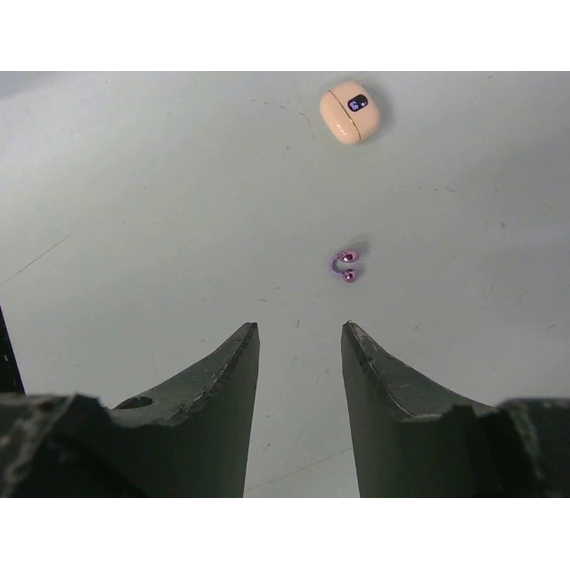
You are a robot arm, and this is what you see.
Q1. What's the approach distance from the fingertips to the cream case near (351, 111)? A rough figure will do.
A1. 25 cm.

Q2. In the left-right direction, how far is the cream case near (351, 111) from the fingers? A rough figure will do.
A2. 4 cm right.

